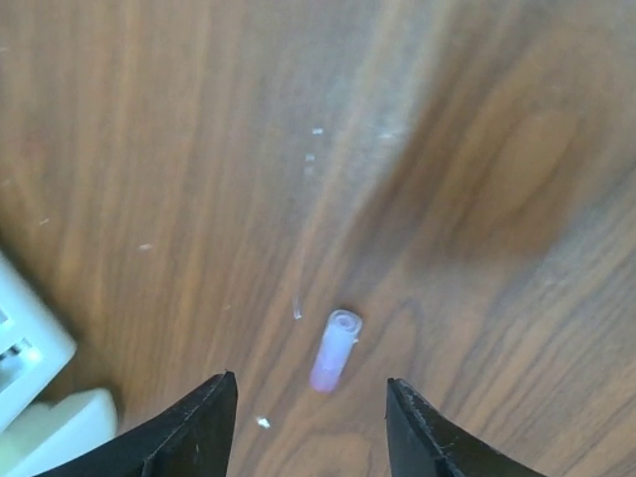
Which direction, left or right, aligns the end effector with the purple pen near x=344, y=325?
Right
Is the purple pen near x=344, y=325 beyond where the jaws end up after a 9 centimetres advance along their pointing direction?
Nope
